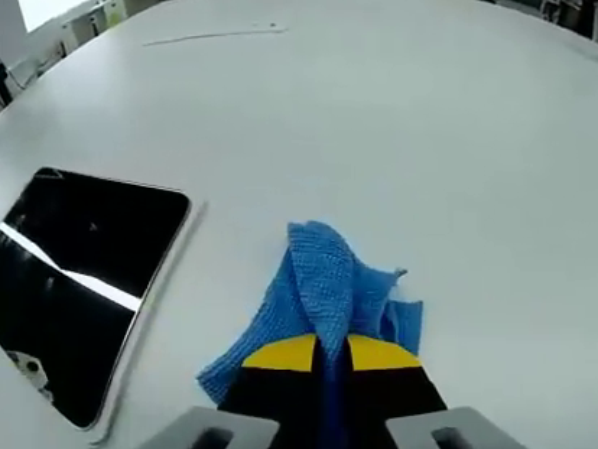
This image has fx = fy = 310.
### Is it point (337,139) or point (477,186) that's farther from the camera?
Point (337,139) is further away.

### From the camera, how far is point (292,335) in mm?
Close to 109 mm.

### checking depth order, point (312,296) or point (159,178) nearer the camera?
I'd say point (312,296).

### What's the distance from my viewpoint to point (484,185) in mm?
176 mm.

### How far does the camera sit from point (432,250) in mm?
151 mm or so.

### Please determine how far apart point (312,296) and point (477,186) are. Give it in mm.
Roughly 139 mm in a straight line.

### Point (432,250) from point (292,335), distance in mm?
About 89 mm, straight-line.

